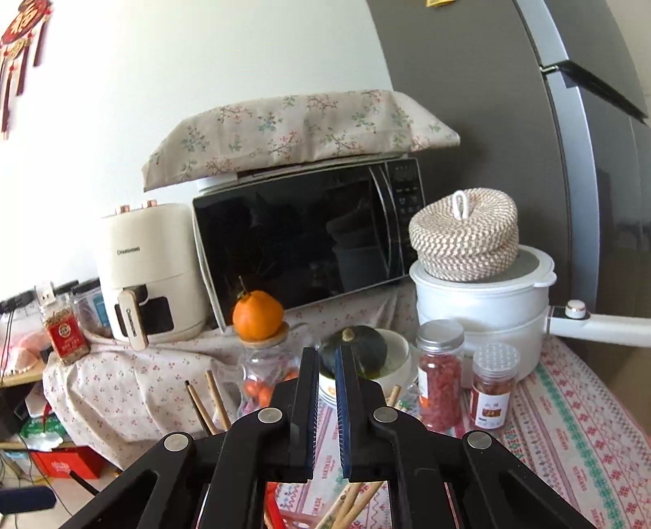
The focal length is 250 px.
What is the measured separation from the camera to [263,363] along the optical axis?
46.7 cm

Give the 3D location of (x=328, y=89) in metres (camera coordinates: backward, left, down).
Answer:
(-0.855, -0.004, -0.606)

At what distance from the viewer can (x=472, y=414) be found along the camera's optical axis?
0.321 metres

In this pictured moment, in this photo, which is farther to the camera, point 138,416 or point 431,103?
point 431,103

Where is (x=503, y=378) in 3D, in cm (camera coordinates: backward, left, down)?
(-28.4, -20.1, 12.0)

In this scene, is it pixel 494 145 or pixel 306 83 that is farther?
pixel 306 83

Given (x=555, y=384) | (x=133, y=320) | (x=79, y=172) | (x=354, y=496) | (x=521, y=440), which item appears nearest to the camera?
(x=354, y=496)

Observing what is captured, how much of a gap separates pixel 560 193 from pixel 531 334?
305 millimetres

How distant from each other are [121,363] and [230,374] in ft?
0.817

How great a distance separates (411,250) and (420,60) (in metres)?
0.579

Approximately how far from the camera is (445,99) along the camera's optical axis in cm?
65.6

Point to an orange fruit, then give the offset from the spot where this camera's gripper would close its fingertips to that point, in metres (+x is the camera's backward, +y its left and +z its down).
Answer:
[257,315], offset (-0.307, 0.105, 0.028)

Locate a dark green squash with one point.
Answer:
(352, 346)

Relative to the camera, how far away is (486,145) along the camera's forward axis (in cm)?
58.8

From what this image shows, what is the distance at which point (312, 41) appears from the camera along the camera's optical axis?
0.800 metres

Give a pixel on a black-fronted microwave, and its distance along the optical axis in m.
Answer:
[301,252], 0.564 m

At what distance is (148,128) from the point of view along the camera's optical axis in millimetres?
730

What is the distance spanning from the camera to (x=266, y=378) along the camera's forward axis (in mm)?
473

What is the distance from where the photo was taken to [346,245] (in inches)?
23.29

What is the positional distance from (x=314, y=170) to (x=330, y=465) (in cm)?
48.7
